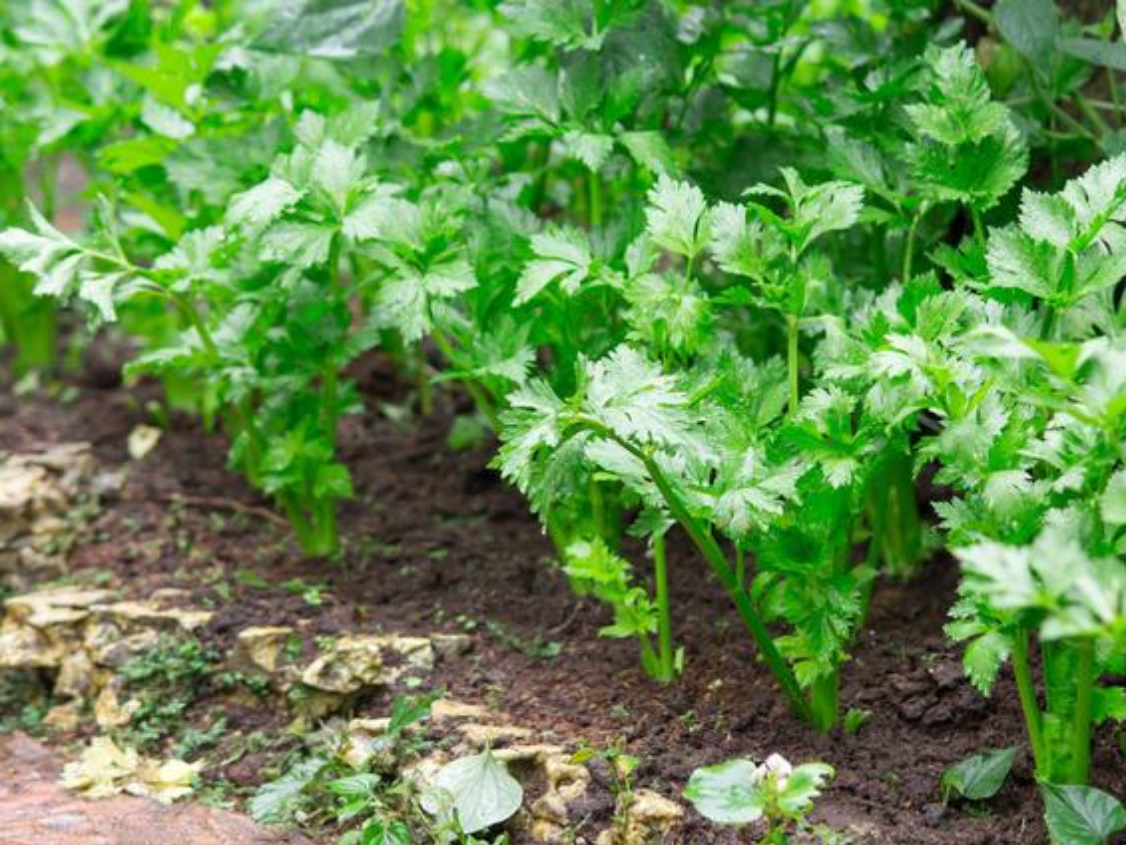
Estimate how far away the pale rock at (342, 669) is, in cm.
210.4
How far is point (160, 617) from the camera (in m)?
2.346
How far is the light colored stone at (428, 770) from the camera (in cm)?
189.6
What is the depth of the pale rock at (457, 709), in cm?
202.5
